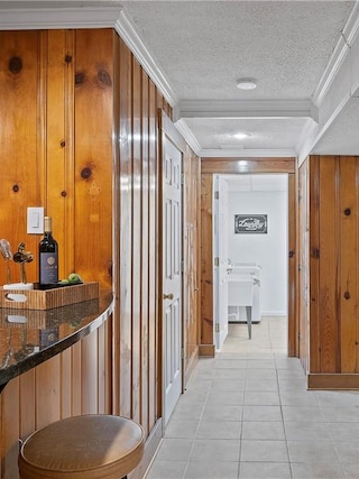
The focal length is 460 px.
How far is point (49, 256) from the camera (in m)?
1.699
